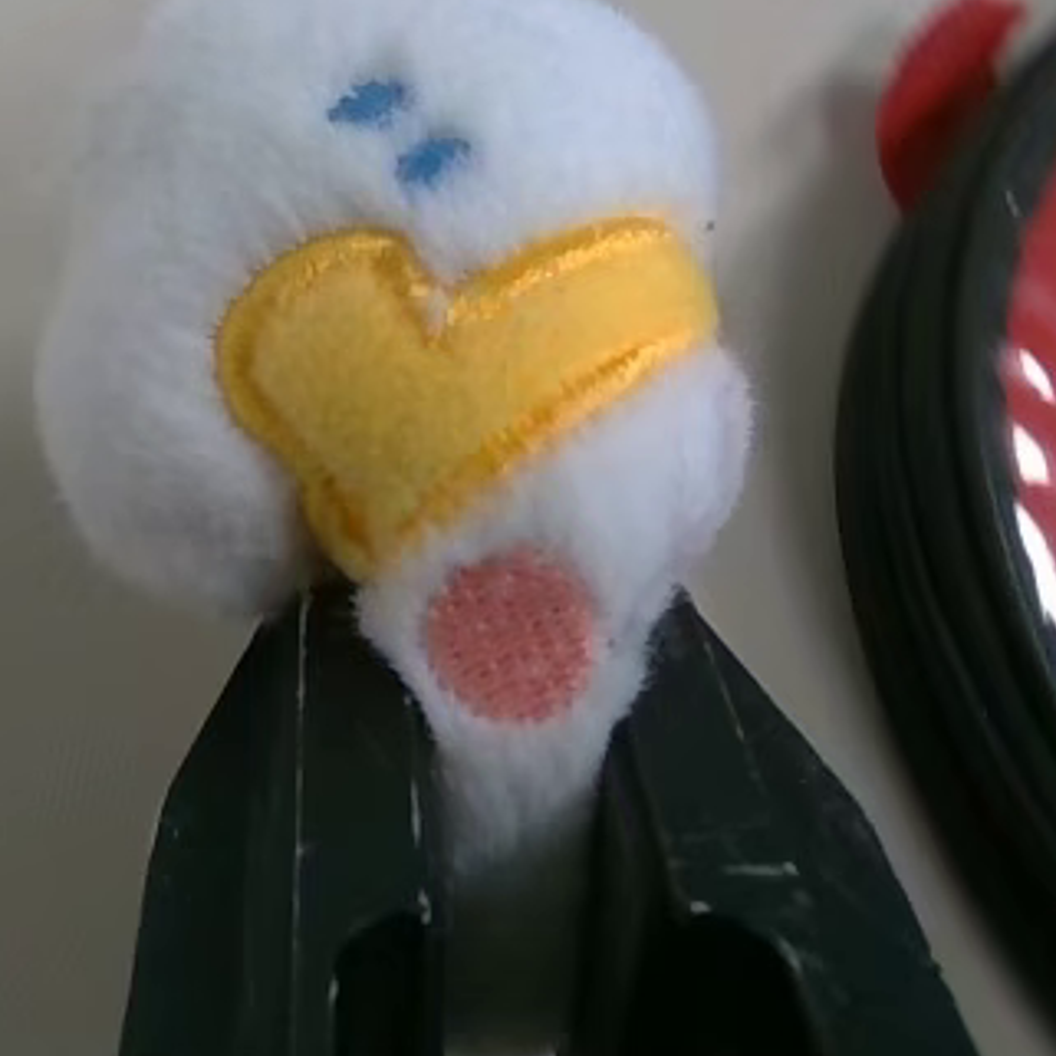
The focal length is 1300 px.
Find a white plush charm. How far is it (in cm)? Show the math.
Position in the image: (389, 330)
Opposite edges: (40, 358), (683, 572)
Size in the image = √((683 − 40)² + (572 − 358)²) = 678 px
True size ≈ 4.0 cm
Distance from the camera = focal length × true size / size in the image = 1300 × 4.0 / 678 = 7.7 cm
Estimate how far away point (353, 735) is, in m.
0.068
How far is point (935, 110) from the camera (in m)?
0.169
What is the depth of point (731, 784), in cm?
6.7
